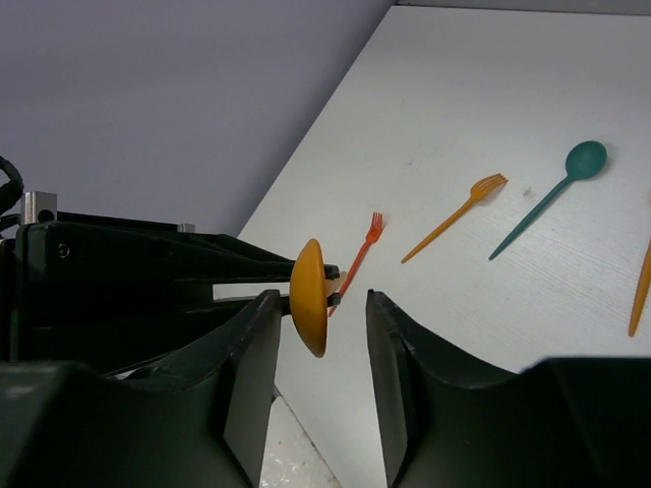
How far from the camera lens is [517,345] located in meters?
0.440

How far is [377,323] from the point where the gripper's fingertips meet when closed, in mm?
39

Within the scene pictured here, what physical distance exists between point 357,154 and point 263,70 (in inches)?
9.82

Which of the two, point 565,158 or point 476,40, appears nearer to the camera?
point 565,158

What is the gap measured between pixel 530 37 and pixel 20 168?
0.801 meters

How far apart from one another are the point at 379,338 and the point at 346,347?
1.608 feet

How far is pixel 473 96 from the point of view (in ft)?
1.968

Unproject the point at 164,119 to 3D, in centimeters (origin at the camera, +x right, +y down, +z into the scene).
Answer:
(-28.1, -21.9, 70.9)

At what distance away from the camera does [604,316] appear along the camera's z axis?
1.308 feet

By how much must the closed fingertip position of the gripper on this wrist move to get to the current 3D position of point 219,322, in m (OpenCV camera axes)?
(-0.044, 0.014, 0.024)

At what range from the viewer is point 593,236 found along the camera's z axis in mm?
431

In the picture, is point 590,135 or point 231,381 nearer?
point 231,381

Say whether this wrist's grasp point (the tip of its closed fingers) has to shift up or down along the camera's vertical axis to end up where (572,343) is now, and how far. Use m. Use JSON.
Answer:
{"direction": "down", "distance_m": 0.083}

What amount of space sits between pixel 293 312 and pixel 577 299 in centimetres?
39.6

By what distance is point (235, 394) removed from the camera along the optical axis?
7.6cm

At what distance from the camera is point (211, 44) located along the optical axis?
2.275 feet

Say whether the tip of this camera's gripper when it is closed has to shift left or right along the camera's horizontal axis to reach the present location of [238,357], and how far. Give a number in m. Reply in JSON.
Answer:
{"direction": "left", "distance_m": 0.018}

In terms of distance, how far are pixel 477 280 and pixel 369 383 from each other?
19.6 centimetres

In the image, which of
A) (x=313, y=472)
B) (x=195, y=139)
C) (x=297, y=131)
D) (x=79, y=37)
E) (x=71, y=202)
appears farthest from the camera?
(x=297, y=131)

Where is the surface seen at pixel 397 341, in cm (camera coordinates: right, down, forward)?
(1.7, 2.3, 9.2)

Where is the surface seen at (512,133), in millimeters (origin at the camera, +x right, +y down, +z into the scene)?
(257, -147, 537)

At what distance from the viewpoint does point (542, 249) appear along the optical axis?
1.508 ft

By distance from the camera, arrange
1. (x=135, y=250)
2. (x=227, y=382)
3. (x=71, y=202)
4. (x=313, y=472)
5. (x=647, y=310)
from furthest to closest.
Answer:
(x=71, y=202) > (x=313, y=472) > (x=647, y=310) > (x=135, y=250) > (x=227, y=382)

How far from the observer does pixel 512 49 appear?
23.11 inches

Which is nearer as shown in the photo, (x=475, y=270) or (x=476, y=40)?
(x=475, y=270)

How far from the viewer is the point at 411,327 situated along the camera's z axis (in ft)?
0.336

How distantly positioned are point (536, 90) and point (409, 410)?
58.9 cm
